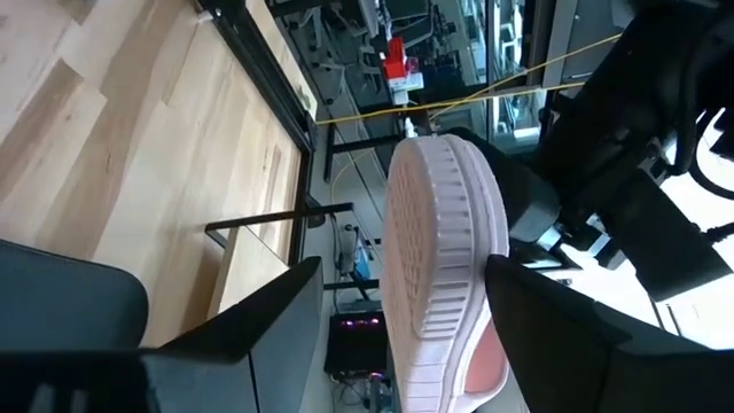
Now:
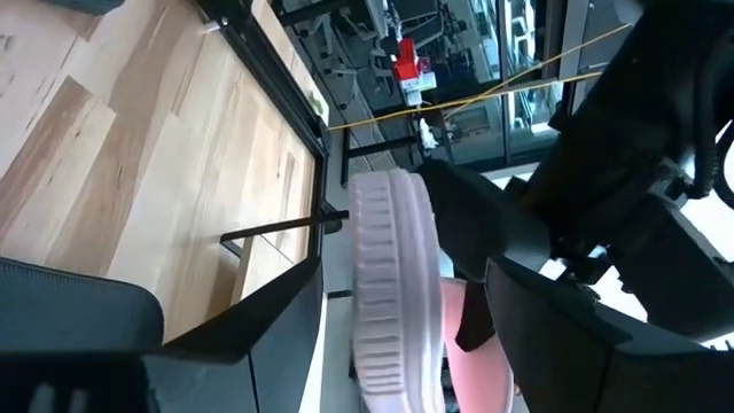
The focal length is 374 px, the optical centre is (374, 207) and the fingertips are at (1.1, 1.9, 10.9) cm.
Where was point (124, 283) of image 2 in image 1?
[115, 269]
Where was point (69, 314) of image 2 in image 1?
[58, 297]
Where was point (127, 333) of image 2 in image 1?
[115, 318]
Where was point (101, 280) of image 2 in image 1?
[94, 265]
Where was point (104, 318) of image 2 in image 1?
[93, 303]
